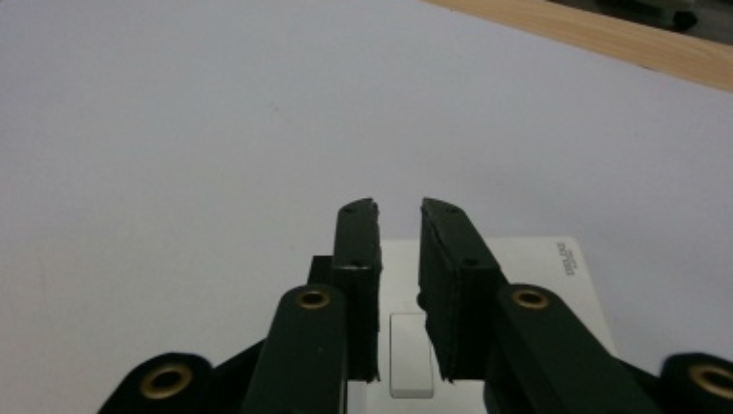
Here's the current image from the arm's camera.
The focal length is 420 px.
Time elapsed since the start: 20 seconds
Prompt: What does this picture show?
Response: A black two-fingered gripper is held over a white switch plate lying on a pale, plain surface with a wooden edge in the top right.

Prompt: between the rocker switch located at (409, 353) and the point at (20, 168) which is further from camera
Response: the point at (20, 168)

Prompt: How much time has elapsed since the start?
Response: 20 seconds

Prompt: Estimate the distance between the camera and the point at (583, 279). Report lengths in centimetres.
Response: approximately 15.7 cm

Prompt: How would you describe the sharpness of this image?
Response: Slightly soft and grainy

